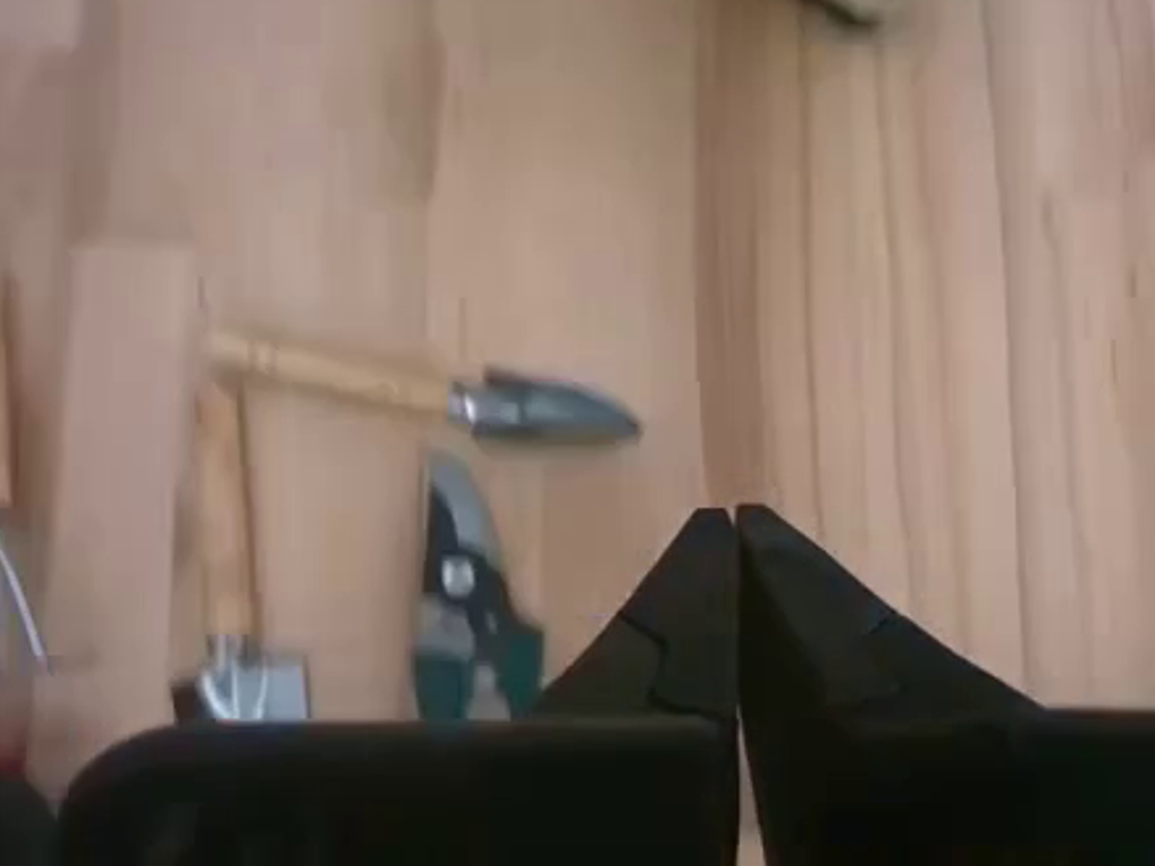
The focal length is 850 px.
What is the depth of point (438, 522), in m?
0.328
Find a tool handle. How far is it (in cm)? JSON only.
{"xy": [332, 375], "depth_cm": 32.3}
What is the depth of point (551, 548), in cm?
34.4
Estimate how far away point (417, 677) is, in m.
0.316
